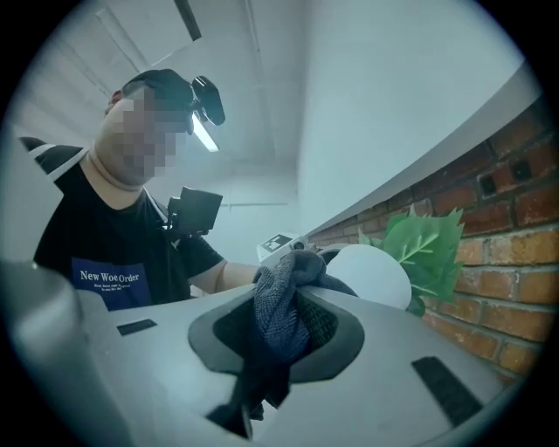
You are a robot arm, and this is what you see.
Quick check: how far is the cloth at x=280, y=313 from point x=192, y=154 in m?

I get 4.19 metres.

From where the camera stands, is point x=267, y=170 or the cloth at x=280, y=313 closer?

The cloth at x=280, y=313 sits closer.

Which of the two, point x=300, y=318 or point x=279, y=134, is further from the camera?

Point x=279, y=134 is more distant.

Does point x=207, y=176 lie beyond 2 metres of the camera? Reply YES or NO.

YES

Looking at this photo, what's the depth of point x=318, y=294 in m?

Around 0.08 metres.

Estimate the camera's range to point x=192, y=154. (in m)

I'd say 3.02 metres.

Work out how far point x=341, y=189 is from the camera's viewpoint. (in m)

Approximately 0.53 metres.

how far apart point x=207, y=176 and point x=341, y=189
(in m)

About 3.42 metres.

